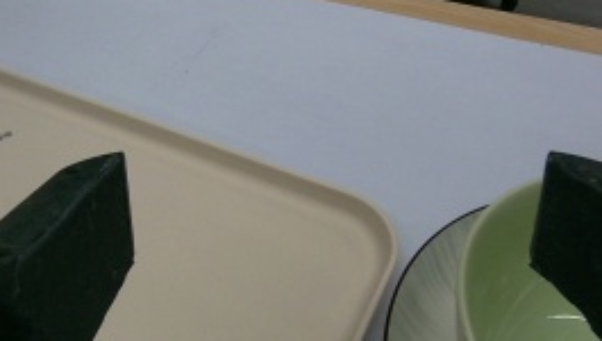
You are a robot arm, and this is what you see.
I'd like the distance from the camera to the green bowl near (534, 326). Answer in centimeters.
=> ~19.0 cm
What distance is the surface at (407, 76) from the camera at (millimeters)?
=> ~354 mm
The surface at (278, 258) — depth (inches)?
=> ~9.2 in
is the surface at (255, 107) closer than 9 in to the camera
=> no
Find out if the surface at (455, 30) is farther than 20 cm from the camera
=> yes
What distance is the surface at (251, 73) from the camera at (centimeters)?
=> ~35.6 cm
